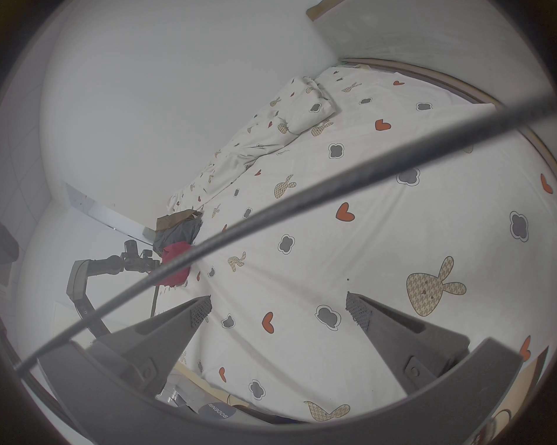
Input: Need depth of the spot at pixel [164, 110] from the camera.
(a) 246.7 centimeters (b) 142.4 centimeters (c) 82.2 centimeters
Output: (c) 82.2 centimeters
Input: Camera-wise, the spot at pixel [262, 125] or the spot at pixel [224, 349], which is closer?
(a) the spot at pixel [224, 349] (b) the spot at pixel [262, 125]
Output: (a) the spot at pixel [224, 349]
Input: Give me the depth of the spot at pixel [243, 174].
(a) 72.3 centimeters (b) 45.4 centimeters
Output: (a) 72.3 centimeters
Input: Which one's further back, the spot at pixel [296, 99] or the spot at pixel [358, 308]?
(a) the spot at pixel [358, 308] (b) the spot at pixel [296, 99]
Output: (b) the spot at pixel [296, 99]
